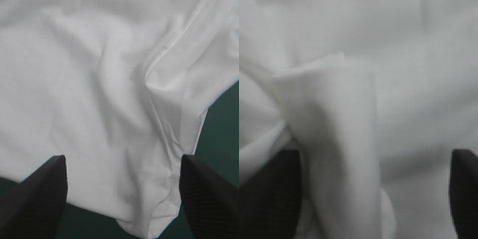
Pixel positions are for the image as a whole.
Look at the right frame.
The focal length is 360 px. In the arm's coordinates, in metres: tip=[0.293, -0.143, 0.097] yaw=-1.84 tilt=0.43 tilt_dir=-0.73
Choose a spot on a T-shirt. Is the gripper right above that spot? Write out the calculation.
T-shirt: pixel (334, 113)
Where the gripper would land: (370, 165)
Gap right in the image ≈ -0.013 m
Gap up in the image ≈ 0.021 m
Image right, in the arm's axes = (cos(yaw), sin(yaw)) = (cos(-1.84), sin(-1.84)) = (-0.266, -0.964)
Image up, in the arm's axes = (-sin(yaw), cos(yaw)) = (0.964, -0.266)
Move = gap right * image right + gap up * image up = -0.013 * (-0.266, -0.964) + 0.021 * (0.964, -0.266) = (0.024, 0.007) m
Target = tip + move = (0.293, -0.143) + (0.024, 0.007) = (0.317, -0.136) m
Distance to move = sqrt(0.024^2 + 0.007^2) = 0.025 m
Lined up (within 0.02 m)? 0.025 >= 0.02, so no
